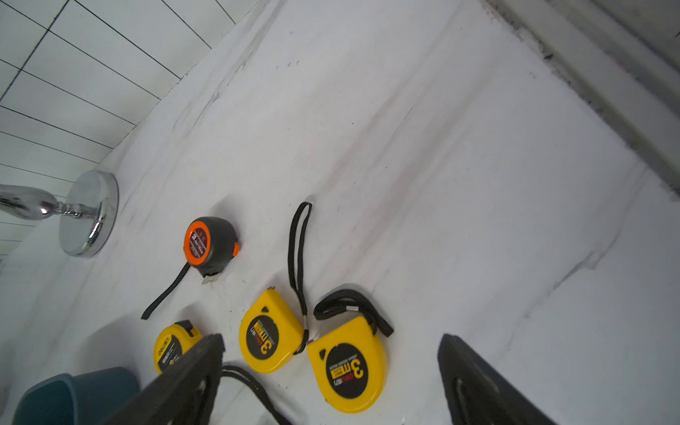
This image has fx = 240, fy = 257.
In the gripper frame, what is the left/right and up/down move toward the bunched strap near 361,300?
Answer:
0.025 m right / 0.066 m down
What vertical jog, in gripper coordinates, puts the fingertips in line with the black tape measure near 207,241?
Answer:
0.050 m down
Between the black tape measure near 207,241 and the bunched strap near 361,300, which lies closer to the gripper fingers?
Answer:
The bunched strap
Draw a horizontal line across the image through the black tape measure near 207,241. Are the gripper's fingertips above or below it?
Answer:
Below
